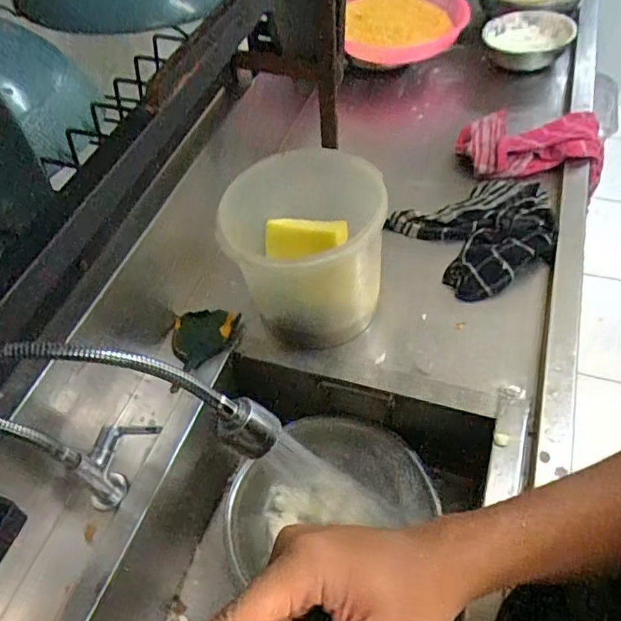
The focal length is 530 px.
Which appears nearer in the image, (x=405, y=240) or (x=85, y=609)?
(x=85, y=609)

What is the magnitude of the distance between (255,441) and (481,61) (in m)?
0.999

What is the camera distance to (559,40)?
3.749 feet

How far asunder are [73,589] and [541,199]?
81.2 cm

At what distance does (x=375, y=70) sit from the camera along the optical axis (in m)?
1.129

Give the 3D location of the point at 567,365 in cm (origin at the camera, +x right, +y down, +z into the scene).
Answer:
(31.8, 6.8, 65.9)

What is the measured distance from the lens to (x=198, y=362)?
748 millimetres

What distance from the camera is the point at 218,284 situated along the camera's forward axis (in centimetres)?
83.2

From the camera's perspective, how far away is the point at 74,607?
0.593 metres

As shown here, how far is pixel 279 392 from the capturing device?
2.554 ft

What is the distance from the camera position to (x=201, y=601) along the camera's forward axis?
2.458 feet

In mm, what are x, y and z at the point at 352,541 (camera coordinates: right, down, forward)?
(20, 113, 261)

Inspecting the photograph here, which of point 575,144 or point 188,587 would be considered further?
point 575,144

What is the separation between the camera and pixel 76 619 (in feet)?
1.929

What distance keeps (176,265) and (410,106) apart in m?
0.606

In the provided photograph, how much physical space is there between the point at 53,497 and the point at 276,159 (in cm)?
51.0

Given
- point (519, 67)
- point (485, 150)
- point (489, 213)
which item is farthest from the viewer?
point (519, 67)

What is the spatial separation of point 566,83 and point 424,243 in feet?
2.100

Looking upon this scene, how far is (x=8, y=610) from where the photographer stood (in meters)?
0.582

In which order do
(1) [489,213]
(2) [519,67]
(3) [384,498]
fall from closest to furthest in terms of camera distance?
(3) [384,498] → (1) [489,213] → (2) [519,67]

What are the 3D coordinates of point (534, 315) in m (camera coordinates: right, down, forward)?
(0.305, 0.007, 0.724)

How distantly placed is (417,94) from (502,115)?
19.8 cm
